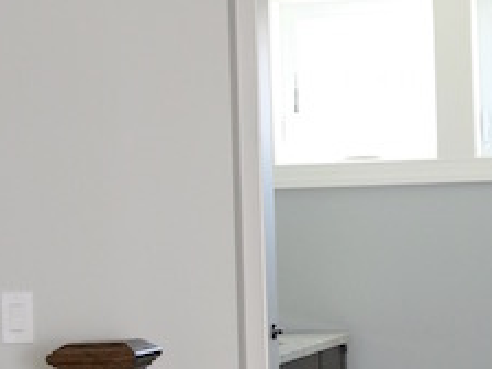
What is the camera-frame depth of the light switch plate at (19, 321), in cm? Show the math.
Edges: (17, 291), (18, 345)
True size parallel to the image plane ≈ 12.8 cm
Size in the image = √((18 - 17)² + (345 - 291)²) = 54 px
Focal length ≈ 1910 px
Distance from the camera = focal length × true size / size in the image = 1910 × 12.8 / 54 = 452.7 cm
